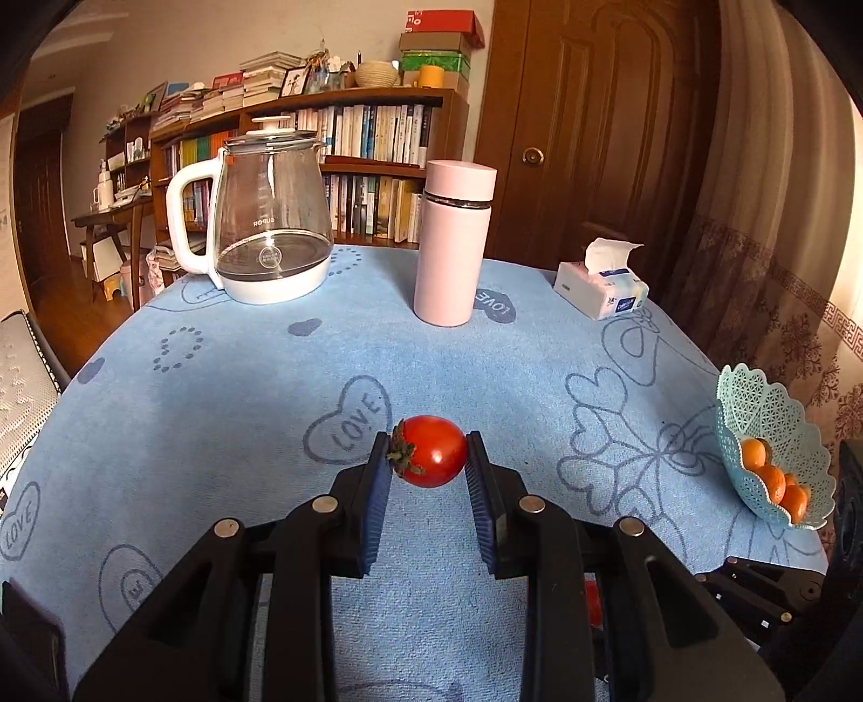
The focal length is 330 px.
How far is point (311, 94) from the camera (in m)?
0.792
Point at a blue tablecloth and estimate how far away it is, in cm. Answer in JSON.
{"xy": [216, 405], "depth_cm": 20.8}
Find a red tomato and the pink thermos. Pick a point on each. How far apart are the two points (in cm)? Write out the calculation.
Red tomato: at (432, 451), depth ≈ 10.6 cm
Pink thermos: at (453, 243), depth ≈ 28.7 cm
Offset across the image ≈ 13.4 cm
Depth offset = 28.7 - 10.6 = 18.1 cm
Total distance = sqrt(offset across the image^2 + depth offset^2) = sqrt(13.4^2 + 18.1^2) = 22.5 cm
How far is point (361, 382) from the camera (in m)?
0.254
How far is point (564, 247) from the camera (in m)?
1.071
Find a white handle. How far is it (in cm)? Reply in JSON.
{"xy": [177, 216], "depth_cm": 26.2}
